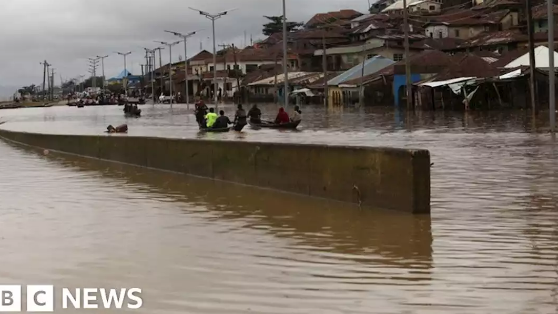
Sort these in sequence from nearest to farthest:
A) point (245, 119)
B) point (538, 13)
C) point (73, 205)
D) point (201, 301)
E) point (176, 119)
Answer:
point (201, 301) < point (73, 205) < point (245, 119) < point (176, 119) < point (538, 13)

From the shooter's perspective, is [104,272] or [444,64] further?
[444,64]

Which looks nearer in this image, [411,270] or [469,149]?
[411,270]

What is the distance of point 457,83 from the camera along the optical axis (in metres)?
53.9

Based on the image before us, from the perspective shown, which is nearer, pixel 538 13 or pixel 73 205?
pixel 73 205

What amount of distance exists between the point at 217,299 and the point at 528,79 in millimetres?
48841

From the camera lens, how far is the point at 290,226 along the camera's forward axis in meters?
10.9

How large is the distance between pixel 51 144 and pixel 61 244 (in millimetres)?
19287

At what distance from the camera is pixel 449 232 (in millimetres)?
9842

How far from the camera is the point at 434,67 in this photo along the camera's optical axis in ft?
210

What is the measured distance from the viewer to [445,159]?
63.8 ft

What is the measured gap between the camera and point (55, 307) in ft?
23.2

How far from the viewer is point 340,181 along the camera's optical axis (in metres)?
12.5

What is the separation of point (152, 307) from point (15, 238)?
4432mm

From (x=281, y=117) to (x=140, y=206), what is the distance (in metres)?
22.8

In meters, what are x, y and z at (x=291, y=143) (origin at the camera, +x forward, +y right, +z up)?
(13.70, 0.19, 0.21)

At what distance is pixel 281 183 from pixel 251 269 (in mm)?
5872

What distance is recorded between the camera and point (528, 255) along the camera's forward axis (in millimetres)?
8357

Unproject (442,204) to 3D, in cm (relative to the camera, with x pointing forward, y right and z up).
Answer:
(1213, 227, -66)

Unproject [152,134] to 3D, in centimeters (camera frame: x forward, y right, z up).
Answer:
(3630, -527, 94)

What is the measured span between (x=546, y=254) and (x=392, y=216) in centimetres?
290

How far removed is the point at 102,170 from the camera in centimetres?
2085

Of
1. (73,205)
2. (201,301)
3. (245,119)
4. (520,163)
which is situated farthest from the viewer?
(245,119)
